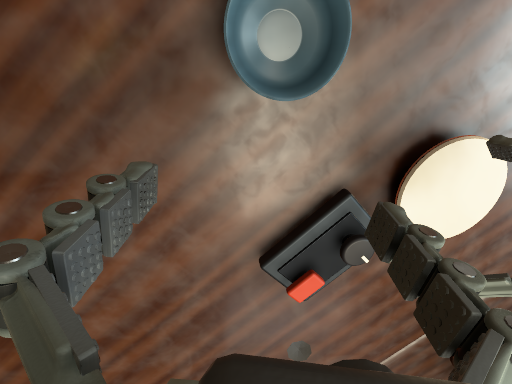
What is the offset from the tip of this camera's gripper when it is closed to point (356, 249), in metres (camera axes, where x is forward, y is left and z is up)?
(0.175, -0.112, -0.063)

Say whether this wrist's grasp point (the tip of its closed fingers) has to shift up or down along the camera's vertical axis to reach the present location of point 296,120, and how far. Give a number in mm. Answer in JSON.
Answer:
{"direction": "up", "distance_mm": 85}

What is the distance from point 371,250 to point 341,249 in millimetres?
36

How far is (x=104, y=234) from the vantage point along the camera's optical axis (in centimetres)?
10.3

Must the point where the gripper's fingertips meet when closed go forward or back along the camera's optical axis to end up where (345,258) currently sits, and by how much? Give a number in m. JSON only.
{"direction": "forward", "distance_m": 0.179}

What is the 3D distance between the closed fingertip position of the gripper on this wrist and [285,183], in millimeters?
197

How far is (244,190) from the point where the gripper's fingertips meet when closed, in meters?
0.19

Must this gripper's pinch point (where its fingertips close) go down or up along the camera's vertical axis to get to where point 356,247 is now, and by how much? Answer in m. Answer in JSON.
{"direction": "down", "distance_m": 0.060}

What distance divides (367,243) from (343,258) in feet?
0.11

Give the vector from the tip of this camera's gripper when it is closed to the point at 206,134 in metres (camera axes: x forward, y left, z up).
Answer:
(0.154, 0.060, 0.068)

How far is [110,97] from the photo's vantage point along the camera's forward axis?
10.81 inches

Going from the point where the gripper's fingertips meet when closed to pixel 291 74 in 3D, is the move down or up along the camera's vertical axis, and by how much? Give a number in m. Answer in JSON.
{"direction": "up", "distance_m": 0.122}

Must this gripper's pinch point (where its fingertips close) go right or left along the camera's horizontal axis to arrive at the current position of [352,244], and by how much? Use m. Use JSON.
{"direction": "right", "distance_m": 0.106}

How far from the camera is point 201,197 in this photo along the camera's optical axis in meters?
0.34

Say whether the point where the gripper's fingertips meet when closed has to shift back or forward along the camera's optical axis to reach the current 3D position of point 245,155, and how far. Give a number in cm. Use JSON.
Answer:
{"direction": "forward", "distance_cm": 17.1}

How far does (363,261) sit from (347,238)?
0.03 metres

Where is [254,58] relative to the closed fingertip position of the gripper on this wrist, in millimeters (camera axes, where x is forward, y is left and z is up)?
(118, 7, 134)

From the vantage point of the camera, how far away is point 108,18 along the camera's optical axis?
9.74 inches

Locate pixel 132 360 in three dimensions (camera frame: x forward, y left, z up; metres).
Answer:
(0.441, 0.197, -0.269)

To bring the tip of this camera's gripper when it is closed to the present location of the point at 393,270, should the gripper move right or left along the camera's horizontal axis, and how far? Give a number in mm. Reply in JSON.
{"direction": "right", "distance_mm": 57}
